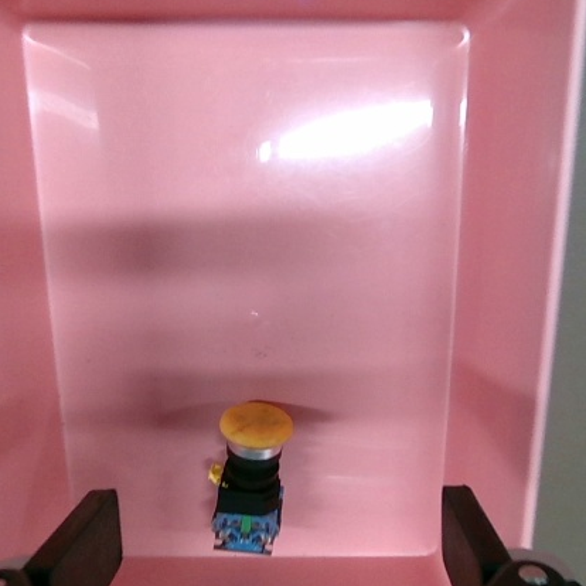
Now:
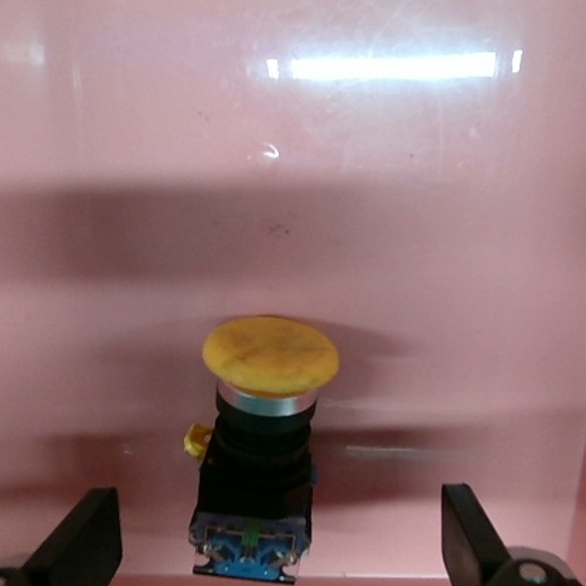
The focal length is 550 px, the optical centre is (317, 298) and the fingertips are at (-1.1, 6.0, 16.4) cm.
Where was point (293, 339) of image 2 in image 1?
[268, 416]
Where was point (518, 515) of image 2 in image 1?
[407, 517]
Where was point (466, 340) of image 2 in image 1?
[366, 412]
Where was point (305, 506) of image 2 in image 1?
[276, 509]
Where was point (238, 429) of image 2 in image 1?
[238, 466]
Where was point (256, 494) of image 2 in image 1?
[248, 501]
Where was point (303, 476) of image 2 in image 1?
[275, 492]
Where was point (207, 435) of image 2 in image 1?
[221, 469]
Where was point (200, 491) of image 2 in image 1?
[218, 501]
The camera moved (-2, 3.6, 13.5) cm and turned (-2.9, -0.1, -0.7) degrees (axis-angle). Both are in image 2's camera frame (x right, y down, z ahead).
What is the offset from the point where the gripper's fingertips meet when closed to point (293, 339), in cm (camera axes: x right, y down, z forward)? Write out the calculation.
Match in image 1: (268, 416)
Lens distortion: small
With the camera's turn undone = (268, 416) rotated by (2.9, 0.1, 0.7) degrees = (268, 387)
Parallax in y = 387 - 339 = 48 px
Pixels from centre = 387 - 298 = 89 px
Depth = (focal length · move down - pixels from centre · move ahead) / parallax = (550 · 3.6 - 89 · 13.5) / 48 = (1980 - 1201.5) / 48 = 778.5 / 48 = 16.2 cm
Right of the camera = (x - centre x) · depth / focal length = (293 - 317) · 16.2 / 550 = -0.7 cm
Down from the camera = (y - centre y) · depth / focal length = (339 - 298) · 16.2 / 550 = 1.2 cm
Offset = (right, down, depth) - fingertips = (-0.7, 1.2, 16.2) - (-1.1, 6.0, 16.4) = (0.4, -4.8, -0.2) cm
Between the fingers? no
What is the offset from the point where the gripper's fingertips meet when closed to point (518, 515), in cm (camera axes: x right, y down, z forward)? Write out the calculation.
Match in image 1: (407, 517)
Lens distortion: small
With the camera's turn undone = (407, 517) rotated by (2.9, 0.1, 0.7) degrees = (404, 486)
Parallax in x = 404 - 518 = -114 px
Pixels from centre = 404 - 317 = 87 px
Depth = (focal length · move right - pixels from centre · move ahead) / parallax = (550 · (-2) - 87 · 13.5) / (-114) = (-1100 - 1174.5) / (-114) = -2274.5 / (-114) = 20.0 cm
Right of the camera ≈ 7.3 cm
Down from the camera ≈ 8.0 cm
Offset = (right, down, depth) - fingertips = (7.3, 8.0, 20.0) - (-1.1, 6.0, 16.4) = (8.4, 2.0, 3.6) cm
Between the fingers? no
